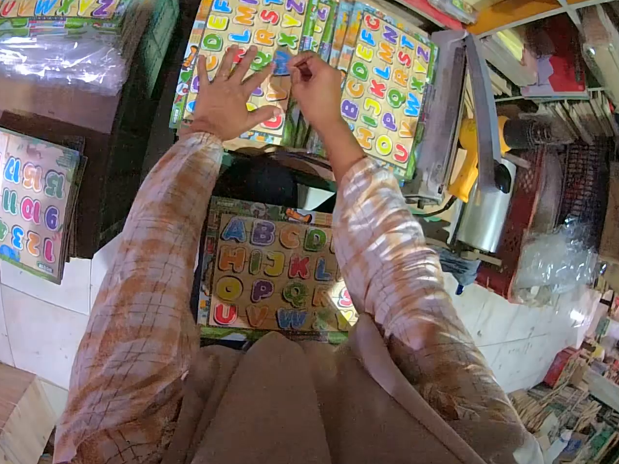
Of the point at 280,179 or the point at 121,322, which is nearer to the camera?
the point at 121,322

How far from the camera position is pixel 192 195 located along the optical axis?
0.305 metres

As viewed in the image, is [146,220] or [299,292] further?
[299,292]

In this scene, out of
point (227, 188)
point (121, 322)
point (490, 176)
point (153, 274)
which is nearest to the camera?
point (121, 322)

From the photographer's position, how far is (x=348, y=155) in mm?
369

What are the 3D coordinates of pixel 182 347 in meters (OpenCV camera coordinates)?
(-0.103, 0.097, 0.219)

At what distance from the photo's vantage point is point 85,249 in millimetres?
427

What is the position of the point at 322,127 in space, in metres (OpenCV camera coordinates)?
(0.019, -0.137, 0.378)

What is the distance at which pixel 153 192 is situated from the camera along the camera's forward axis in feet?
0.922

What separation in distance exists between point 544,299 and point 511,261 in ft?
1.131

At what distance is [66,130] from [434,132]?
0.675 metres

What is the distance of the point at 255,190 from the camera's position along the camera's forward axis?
497mm

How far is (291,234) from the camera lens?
429mm

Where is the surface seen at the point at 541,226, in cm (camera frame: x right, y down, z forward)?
(78.1, -0.4, 78.1)

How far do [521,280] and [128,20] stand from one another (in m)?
1.166

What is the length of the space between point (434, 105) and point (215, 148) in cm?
42.6

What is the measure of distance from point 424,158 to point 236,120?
35.0 centimetres

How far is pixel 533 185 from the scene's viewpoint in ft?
2.630

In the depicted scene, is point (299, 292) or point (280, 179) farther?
point (280, 179)

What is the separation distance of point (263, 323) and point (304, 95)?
33.4 centimetres

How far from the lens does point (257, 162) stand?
49.2cm

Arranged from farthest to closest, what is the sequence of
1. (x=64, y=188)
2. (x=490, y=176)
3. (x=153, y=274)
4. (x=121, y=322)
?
(x=490, y=176), (x=64, y=188), (x=153, y=274), (x=121, y=322)

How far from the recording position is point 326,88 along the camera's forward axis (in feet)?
1.221
